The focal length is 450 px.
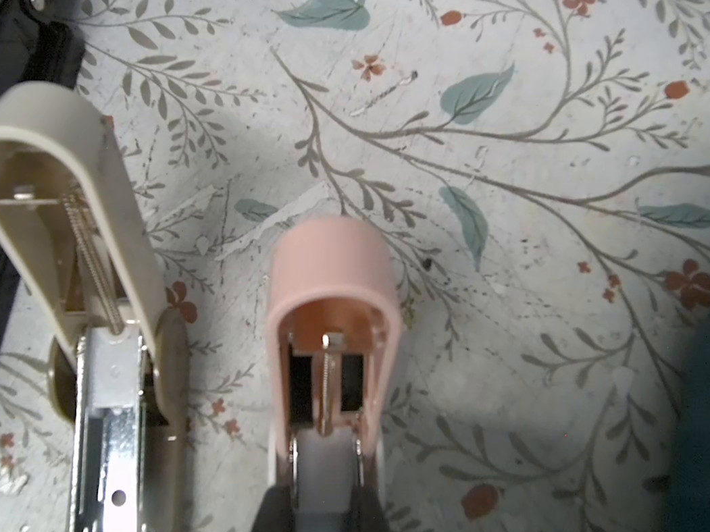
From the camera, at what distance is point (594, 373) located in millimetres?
143

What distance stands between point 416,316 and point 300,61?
93 millimetres

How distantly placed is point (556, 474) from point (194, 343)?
110 millimetres

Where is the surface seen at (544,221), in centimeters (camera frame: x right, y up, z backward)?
(6.1, 1.4, -15.4)

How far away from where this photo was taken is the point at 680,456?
0.429ft

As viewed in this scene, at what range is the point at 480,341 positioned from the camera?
0.142m

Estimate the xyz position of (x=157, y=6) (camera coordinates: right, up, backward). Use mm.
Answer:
(-72, 89, -159)

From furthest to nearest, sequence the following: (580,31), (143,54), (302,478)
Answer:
(580,31) → (143,54) → (302,478)

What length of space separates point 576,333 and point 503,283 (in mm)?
26

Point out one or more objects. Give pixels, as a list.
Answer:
- open pink stapler [334, 259]

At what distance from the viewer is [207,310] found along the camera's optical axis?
0.135 m

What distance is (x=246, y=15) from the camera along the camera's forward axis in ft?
0.530

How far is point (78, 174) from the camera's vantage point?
0.074 m

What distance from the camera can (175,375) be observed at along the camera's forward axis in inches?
4.62

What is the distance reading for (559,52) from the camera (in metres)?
0.171

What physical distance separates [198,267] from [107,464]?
0.181 ft

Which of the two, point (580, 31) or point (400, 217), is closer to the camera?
point (400, 217)

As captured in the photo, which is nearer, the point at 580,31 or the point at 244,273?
the point at 244,273
